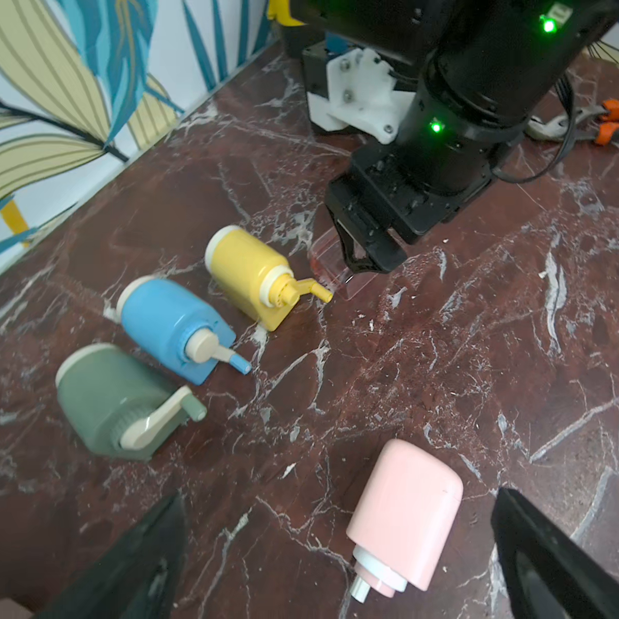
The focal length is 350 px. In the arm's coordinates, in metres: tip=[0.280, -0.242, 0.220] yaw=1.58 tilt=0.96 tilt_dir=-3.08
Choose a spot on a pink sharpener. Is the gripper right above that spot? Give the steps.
Pink sharpener: at (406, 514)
Where the gripper would land: (356, 505)
Offset right in the image: about 0.030 m
Offset up in the image: about -0.004 m
Image right, in the arm's axes = (cos(yaw), sin(yaw)) = (cos(1.58), sin(1.58)) = (-0.009, 1.000)
Image up, in the arm's axes = (-sin(yaw), cos(yaw)) = (-1.000, -0.009)
Move = offset right * image right + offset up * image up = 0.030 * (-0.009, 1.000) + (-0.004) * (-1.000, -0.009) = (0.004, 0.030) m
New position = tip + move = (0.280, -0.242) + (0.004, 0.030) = (0.284, -0.212) m
Distance to move = sqrt(0.004^2 + 0.030^2) = 0.030 m
Lined up (within 0.02 m)? 0.030 >= 0.02, so no
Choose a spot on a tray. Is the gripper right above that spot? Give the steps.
Tray: at (329, 261)
Where the gripper would land: (356, 505)
Offset right in the image: about -0.027 m
Offset up in the image: about 0.220 m
Image right, in the arm's axes = (cos(yaw), sin(yaw)) = (cos(1.58), sin(1.58)) = (-0.009, 1.000)
Image up, in the arm's axes = (-sin(yaw), cos(yaw)) = (-1.000, -0.009)
Move = offset right * image right + offset up * image up = -0.027 * (-0.009, 1.000) + 0.220 * (-1.000, -0.009) = (-0.220, -0.029) m
New position = tip + move = (0.280, -0.242) + (-0.220, -0.029) = (0.060, -0.271) m
Distance to move = sqrt((-0.220)^2 + (-0.029)^2) = 0.222 m
Lined up (within 0.02 m)? 0.222 >= 0.02, so no
